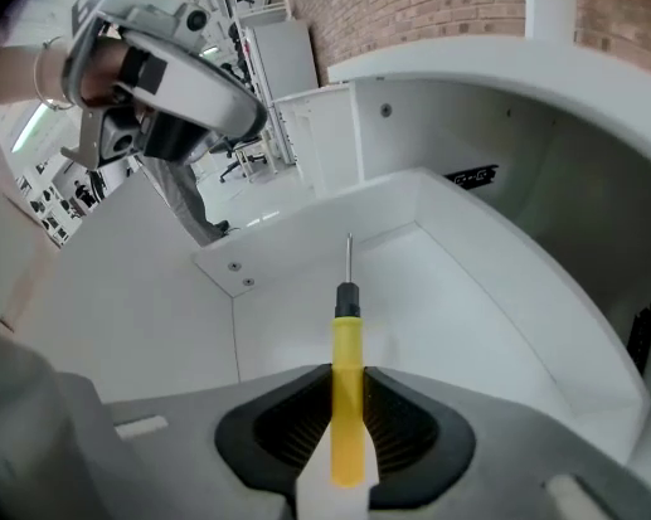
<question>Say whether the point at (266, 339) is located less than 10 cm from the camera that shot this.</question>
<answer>No.</answer>
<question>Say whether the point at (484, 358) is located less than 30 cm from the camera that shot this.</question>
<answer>Yes.</answer>
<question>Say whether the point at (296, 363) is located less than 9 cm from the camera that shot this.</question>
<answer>No.</answer>
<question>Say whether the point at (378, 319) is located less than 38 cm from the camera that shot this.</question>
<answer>Yes.</answer>
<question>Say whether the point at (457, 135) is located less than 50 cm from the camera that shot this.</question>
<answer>Yes.</answer>
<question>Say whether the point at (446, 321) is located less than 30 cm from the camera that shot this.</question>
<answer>Yes.</answer>
